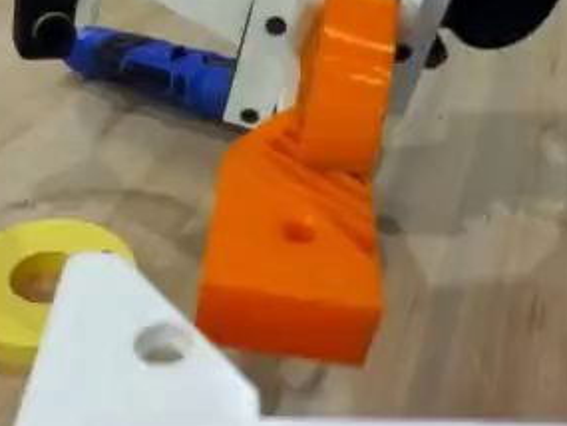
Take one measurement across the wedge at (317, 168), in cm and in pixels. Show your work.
Real span: about 3.8 cm
Edge pixels: (223, 154), (371, 176)
Apparent span = sqrt((371 - 223)^2 + (176 - 154)^2) = 150 px
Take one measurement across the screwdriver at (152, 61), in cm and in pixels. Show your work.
Real span: about 3.9 cm
Edge pixels: (143, 91), (160, 40)
Apparent span = sqrt((160 - 143)^2 + (91 - 40)^2) = 54 px
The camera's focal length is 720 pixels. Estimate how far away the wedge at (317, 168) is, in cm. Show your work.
Distance from the camera = focal length * real span / apparent span = 720 * 3.8 / 150 = 18.2 cm
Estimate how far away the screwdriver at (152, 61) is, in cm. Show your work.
Distance from the camera = focal length * real span / apparent span = 720 * 3.9 / 54 = 52.0 cm
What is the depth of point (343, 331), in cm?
15.2
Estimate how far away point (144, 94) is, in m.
0.535
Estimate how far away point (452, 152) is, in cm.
51.7
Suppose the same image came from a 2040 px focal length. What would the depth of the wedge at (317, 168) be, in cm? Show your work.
Distance from the camera = focal length * real span / apparent span = 2040 * 3.8 / 150 = 51.7 cm
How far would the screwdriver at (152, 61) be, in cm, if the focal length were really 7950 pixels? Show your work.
Distance from the camera = focal length * real span / apparent span = 7950 * 3.9 / 54 = 574.2 cm
